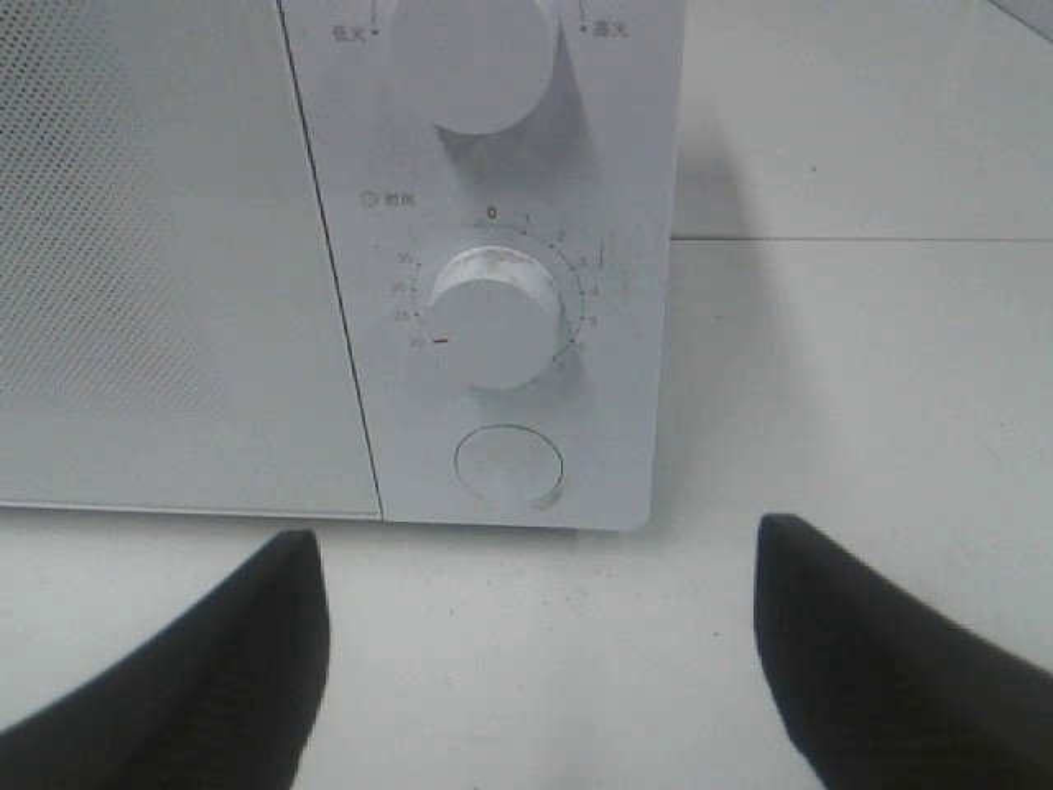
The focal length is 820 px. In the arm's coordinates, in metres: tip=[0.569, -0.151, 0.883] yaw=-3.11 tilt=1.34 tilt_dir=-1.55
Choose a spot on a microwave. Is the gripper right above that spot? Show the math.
Microwave: pixel (334, 250)
Spot straight below the gripper: below the picture
Offset right in the picture ≈ -0.050 m
Offset up in the picture ≈ 0.123 m
Picture right, in the arm's axes = (cos(yaw), sin(yaw)) = (cos(-3.11), sin(-3.11)) = (-1.000, -0.032)
Picture up, in the arm's axes = (-sin(yaw), cos(yaw)) = (0.032, -1.000)
Move = offset right * picture right + offset up * picture up = -0.050 * (-1.000, -0.032) + 0.123 * (0.032, -1.000) = (0.054, -0.121) m
Target = tip + move = (0.569, -0.151) + (0.054, -0.121) = (0.623, -0.272) m
Length of the move = sqrt(0.054^2 + (-0.121)^2) = 0.133 m
Lined up (within 0.02 m)? 0.133 >= 0.02, so no
